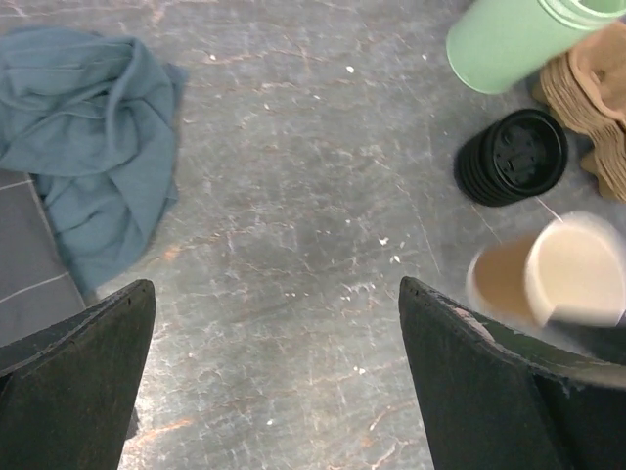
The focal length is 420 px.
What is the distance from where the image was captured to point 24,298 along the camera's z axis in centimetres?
34.9

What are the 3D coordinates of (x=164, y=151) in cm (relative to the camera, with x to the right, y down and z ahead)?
(-14.1, -7.9, 39.2)

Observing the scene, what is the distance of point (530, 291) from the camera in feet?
1.059

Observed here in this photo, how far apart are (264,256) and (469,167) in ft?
0.803

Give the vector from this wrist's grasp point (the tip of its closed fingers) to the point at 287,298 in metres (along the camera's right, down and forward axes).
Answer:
(-0.015, 0.048, 0.299)

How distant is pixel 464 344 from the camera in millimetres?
99

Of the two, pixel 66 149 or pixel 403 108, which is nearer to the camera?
pixel 66 149

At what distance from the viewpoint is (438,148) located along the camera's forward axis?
514 millimetres

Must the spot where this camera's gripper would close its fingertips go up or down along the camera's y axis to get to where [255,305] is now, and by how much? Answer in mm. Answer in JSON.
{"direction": "down", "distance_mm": 54}

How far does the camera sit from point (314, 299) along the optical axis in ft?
1.491

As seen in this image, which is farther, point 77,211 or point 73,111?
point 77,211

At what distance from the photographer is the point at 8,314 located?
1.135ft

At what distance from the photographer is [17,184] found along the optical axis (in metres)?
0.341

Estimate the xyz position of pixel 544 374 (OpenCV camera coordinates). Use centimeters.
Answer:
(3.8, 2.3, 7.2)

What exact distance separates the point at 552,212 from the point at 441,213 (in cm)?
15.1

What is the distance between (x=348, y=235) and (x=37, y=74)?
0.325 meters

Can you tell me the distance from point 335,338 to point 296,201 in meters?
0.153

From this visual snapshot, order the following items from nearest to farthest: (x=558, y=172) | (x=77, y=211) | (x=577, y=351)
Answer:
1. (x=577, y=351)
2. (x=77, y=211)
3. (x=558, y=172)

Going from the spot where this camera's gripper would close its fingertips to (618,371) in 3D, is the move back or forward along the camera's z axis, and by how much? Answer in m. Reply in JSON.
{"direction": "back", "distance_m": 0.072}

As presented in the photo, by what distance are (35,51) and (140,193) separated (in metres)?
0.138

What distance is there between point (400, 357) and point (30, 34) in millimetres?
470

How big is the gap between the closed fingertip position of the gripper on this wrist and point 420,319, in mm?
50

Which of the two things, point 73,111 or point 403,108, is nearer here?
point 73,111

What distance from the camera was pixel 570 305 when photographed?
34.1 centimetres

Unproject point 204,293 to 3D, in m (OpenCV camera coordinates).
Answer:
(-0.111, 0.060, 0.426)

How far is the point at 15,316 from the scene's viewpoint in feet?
1.142

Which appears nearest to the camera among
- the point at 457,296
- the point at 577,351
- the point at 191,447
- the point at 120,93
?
the point at 577,351
